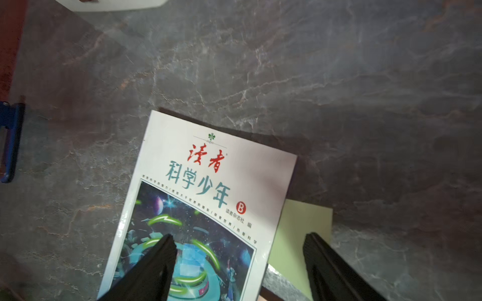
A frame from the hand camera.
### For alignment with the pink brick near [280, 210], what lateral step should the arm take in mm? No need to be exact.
Not found

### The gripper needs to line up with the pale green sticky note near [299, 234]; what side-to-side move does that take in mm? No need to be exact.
right 55

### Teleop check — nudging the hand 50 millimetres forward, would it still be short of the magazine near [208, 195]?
Yes

